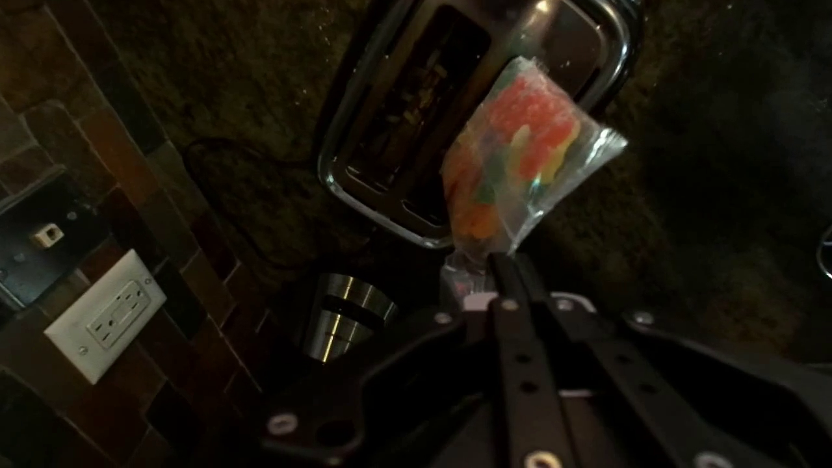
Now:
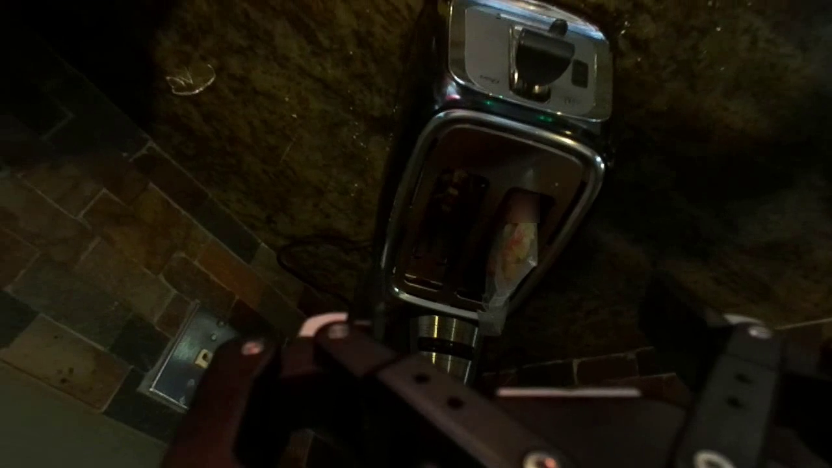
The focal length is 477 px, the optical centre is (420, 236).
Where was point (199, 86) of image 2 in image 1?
out of view
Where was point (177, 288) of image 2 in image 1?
[39, 140]
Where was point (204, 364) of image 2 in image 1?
[47, 242]
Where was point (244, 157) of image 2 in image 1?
[179, 18]
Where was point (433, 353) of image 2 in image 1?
[337, 316]
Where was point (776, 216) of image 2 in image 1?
[720, 237]
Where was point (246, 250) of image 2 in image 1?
[146, 139]
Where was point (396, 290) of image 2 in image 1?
[331, 180]
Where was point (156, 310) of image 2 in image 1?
[0, 152]
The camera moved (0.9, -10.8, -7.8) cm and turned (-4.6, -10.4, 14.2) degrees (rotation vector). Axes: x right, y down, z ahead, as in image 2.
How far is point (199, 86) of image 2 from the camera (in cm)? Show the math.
In image 1: out of view, so can't triangulate
Estimated depth ≈ 52.4 cm
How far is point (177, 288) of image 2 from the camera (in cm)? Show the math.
In image 1: (39, 140)
Lens distortion: small
With the camera's turn undone = (39, 140) rotated by (4.6, 10.4, -14.2) degrees = (146, 190)
Shift in y = 190 - 288 = -98 px
Pixels from centre = 190 - 236 = -46 px
Depth = (focal length × move down - pixels from centre × move ahead) / shift = (477 × (-10.8) - (-46) × (-7.8)) / (-98) = (-5151.6 - 358.8) / (-98) = -5510.4 / (-98) = 56.2 cm
